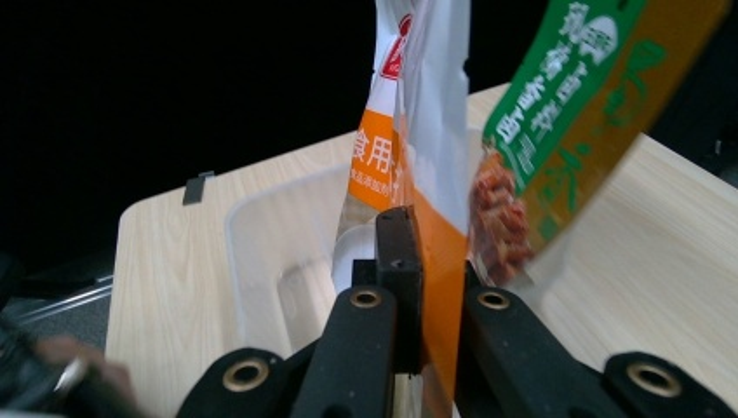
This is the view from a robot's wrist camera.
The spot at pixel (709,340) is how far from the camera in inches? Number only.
10.9

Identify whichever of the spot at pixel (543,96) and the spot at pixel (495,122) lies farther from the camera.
spot at pixel (495,122)

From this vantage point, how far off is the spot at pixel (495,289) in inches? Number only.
2.9

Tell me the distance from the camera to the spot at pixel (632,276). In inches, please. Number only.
12.6

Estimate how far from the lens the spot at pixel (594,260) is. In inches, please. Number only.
13.1

